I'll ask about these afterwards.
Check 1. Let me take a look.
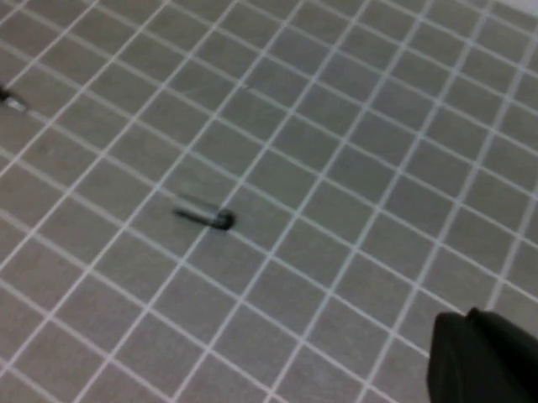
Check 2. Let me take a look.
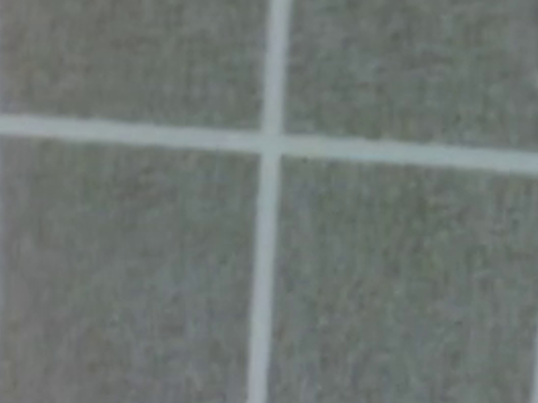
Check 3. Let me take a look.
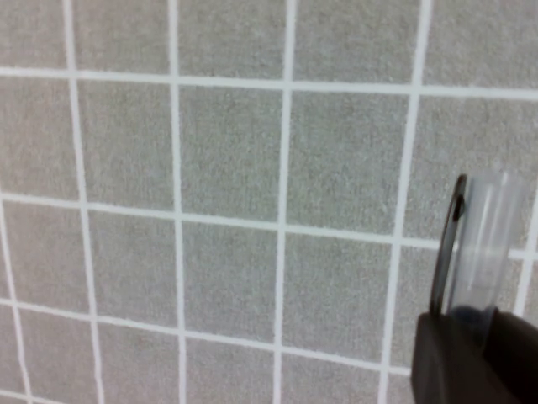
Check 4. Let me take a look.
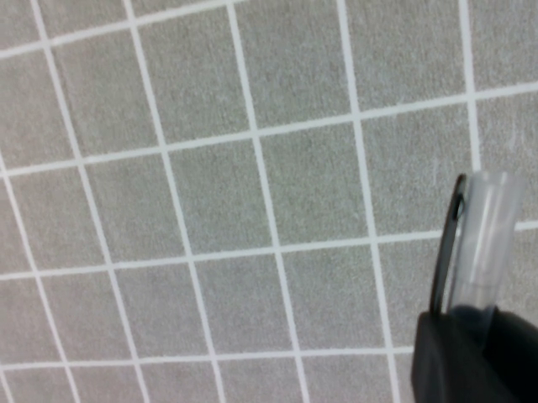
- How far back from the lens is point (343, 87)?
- 18.5 centimeters
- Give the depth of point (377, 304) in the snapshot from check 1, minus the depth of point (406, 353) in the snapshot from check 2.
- 18.3 centimeters
